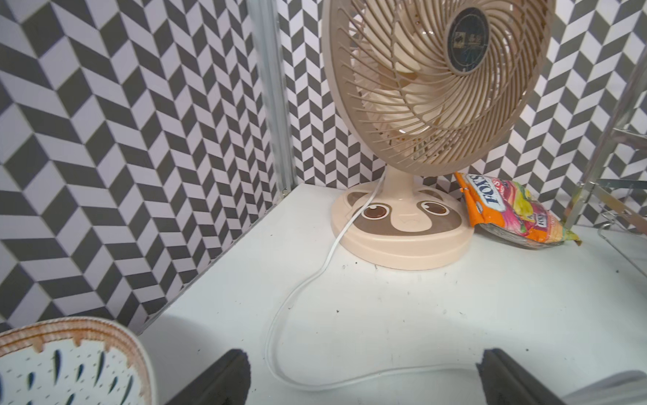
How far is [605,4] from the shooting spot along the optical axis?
287 millimetres

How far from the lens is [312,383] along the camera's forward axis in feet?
0.69

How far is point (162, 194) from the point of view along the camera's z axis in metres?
0.31

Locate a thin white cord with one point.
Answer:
(321,269)

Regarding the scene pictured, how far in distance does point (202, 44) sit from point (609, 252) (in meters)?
0.62

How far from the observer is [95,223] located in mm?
257

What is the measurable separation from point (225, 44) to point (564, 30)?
47.2cm

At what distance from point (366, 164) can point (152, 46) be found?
0.34 m

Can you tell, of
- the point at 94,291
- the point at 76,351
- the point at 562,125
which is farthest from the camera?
the point at 562,125

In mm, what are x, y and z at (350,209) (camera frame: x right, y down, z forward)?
(45, 12, 394)

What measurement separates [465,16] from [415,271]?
0.870 feet

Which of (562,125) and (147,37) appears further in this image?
(562,125)

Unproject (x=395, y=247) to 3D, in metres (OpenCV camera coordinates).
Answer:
(0.093, 0.054, 0.305)

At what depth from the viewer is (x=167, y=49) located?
29.9 cm

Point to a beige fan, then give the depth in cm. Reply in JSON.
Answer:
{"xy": [437, 74], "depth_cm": 25.6}

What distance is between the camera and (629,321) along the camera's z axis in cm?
23.0

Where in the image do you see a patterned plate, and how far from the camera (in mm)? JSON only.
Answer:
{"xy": [55, 360], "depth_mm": 189}

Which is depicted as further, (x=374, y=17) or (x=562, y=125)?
(x=562, y=125)

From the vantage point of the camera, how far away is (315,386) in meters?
0.21

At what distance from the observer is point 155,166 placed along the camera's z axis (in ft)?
0.99
